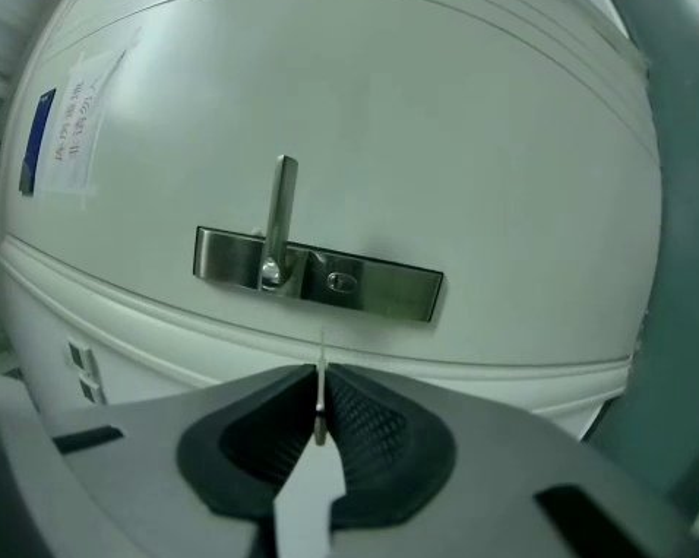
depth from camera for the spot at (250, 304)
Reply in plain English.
The camera is separated from the spot at (250, 304) by 27.6 cm.
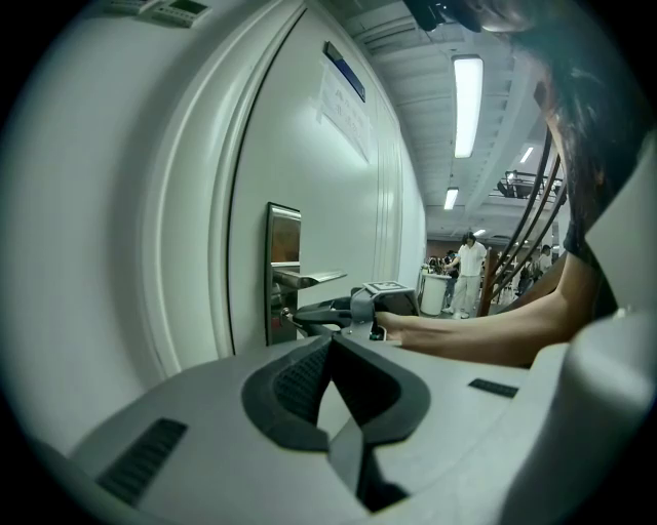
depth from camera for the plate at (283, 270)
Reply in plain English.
The camera is separated from the plate at (283, 270) by 26.4 cm.
